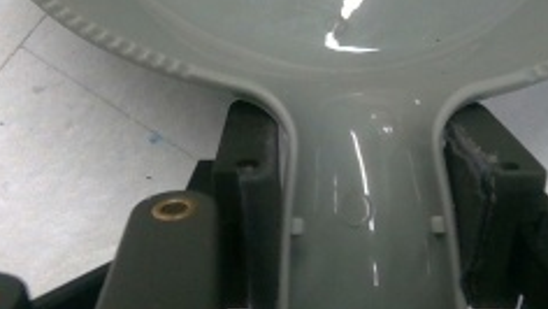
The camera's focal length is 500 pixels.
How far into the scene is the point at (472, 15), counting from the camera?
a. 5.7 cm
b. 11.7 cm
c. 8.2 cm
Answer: b. 11.7 cm
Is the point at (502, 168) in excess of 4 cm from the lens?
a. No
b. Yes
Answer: b. Yes
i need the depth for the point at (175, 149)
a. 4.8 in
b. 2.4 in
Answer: a. 4.8 in
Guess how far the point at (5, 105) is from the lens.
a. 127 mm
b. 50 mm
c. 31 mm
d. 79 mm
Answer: a. 127 mm
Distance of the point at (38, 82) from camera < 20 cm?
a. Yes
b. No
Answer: a. Yes
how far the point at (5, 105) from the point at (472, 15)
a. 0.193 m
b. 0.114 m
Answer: b. 0.114 m
